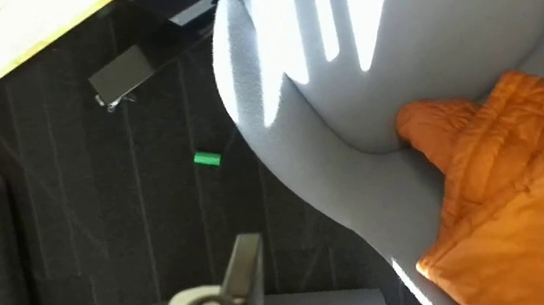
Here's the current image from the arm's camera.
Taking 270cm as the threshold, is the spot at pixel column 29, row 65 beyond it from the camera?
No
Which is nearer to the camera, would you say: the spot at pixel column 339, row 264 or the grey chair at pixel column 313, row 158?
The grey chair at pixel column 313, row 158
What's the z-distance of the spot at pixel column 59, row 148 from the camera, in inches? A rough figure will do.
Around 52in
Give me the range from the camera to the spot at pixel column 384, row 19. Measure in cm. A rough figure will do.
Around 89cm
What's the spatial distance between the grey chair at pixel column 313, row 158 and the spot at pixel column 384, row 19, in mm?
Around 255mm
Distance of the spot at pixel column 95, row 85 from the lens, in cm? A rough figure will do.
Around 120cm
